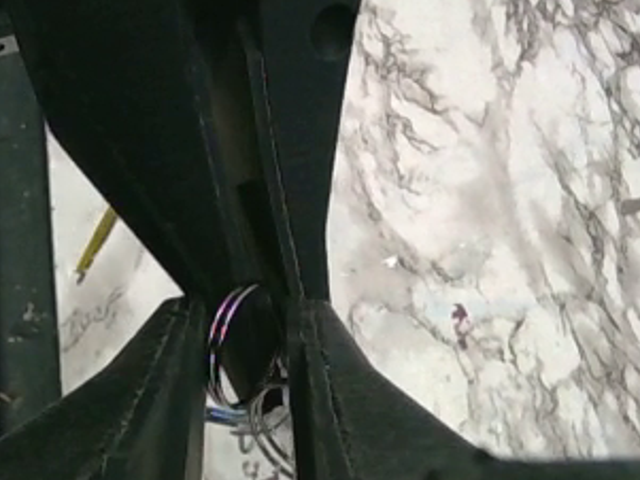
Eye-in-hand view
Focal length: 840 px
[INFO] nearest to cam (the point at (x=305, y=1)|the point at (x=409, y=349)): the point at (x=305, y=1)
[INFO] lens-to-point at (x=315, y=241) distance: 0.146 meters
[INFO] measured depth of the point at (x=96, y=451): 0.080 meters
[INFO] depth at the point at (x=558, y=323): 0.469 meters
